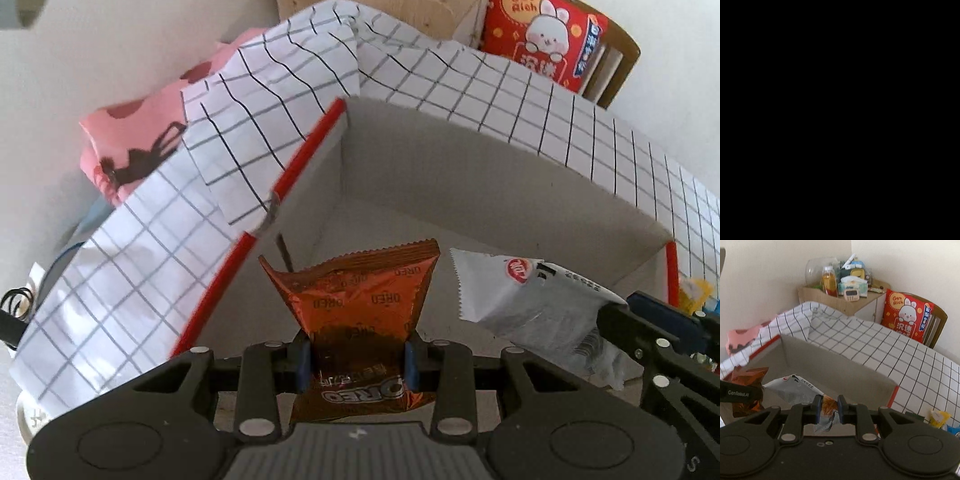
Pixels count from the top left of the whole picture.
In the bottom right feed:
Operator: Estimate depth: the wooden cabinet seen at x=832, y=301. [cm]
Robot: Its depth is about 57.1 cm.
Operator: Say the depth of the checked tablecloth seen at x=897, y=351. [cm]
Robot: 41.4 cm, roughly.
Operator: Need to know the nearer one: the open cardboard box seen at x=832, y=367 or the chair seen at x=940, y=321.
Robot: The open cardboard box is nearer the lens.
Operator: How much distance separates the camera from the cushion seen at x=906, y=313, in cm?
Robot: 80.7 cm from the camera.
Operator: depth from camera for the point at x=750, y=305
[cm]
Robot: I'd estimate 47.5 cm.
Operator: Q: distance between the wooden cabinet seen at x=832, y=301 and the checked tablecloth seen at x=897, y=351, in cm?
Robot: It's about 35.2 cm.
